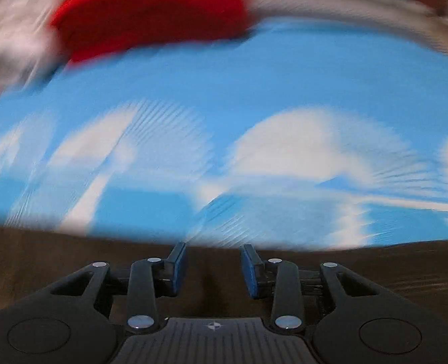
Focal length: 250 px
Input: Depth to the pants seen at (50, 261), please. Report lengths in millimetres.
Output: 240 mm
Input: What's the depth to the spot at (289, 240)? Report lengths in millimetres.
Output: 237 mm
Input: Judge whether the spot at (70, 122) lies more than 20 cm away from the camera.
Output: yes
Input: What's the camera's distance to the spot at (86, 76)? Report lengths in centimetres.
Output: 58.3 cm
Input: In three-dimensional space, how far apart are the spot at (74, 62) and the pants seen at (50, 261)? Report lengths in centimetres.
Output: 68.6 cm
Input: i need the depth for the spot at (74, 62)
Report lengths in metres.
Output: 0.638 m
